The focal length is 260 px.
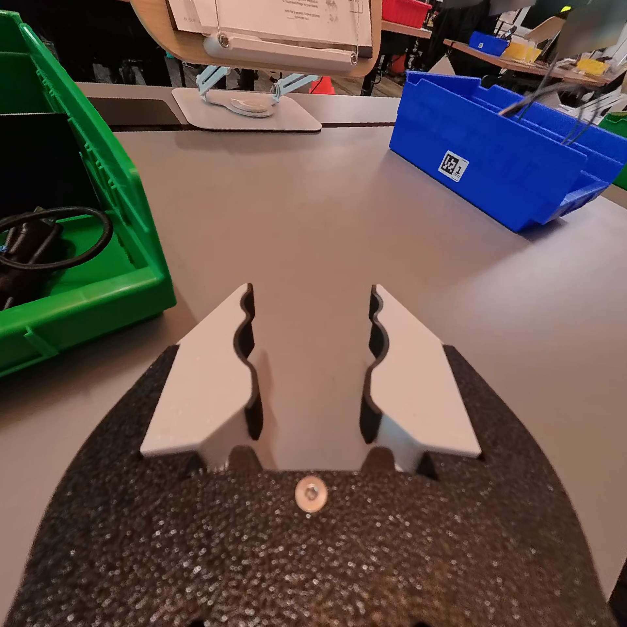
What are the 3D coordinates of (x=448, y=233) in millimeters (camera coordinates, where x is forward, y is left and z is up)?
(336, -173, 103)

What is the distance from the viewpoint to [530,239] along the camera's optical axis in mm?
364

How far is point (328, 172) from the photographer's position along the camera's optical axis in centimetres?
37.6

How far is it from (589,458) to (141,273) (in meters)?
0.317

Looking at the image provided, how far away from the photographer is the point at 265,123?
1.414 feet

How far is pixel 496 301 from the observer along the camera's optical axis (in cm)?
27.1

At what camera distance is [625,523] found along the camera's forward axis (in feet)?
0.533

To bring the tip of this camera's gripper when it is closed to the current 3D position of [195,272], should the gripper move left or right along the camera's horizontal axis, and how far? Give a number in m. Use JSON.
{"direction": "left", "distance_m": 0.099}

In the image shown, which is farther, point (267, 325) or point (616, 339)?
point (616, 339)

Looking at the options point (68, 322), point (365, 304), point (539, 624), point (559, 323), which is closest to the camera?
point (539, 624)

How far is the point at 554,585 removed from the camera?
0.139 ft

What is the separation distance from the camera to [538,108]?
0.440m

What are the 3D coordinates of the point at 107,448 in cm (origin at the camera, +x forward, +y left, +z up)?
(6.1, 4.8, -3.1)

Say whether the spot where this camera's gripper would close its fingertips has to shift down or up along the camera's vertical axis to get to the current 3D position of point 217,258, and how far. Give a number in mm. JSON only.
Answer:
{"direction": "up", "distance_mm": 35}

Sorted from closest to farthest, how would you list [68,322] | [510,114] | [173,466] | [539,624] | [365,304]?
[539,624] → [173,466] → [68,322] → [365,304] → [510,114]

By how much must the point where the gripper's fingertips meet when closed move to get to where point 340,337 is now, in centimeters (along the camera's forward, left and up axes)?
(5.6, -2.2, -3.4)

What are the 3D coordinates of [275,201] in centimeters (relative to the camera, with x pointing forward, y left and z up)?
(30.9, 4.5, 13.2)

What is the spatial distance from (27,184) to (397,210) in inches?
14.17

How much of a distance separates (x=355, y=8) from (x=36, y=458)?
1.905ft

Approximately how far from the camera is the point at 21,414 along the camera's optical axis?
0.462 ft

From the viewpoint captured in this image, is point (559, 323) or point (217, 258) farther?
point (559, 323)

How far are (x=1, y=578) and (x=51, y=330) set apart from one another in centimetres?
10.1

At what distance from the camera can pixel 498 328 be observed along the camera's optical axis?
9.77 inches

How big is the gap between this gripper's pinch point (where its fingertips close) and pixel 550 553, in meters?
0.128

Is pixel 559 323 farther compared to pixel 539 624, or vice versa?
pixel 559 323

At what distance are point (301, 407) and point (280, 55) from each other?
0.404 m

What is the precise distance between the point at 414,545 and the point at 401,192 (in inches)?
16.37
